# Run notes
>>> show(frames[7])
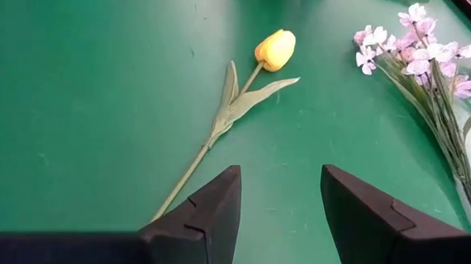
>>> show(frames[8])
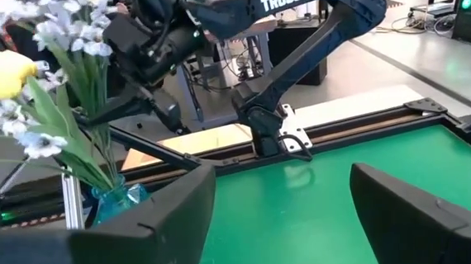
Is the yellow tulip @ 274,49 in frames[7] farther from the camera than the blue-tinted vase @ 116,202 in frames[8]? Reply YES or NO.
NO.

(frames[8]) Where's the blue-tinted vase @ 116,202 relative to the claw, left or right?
left

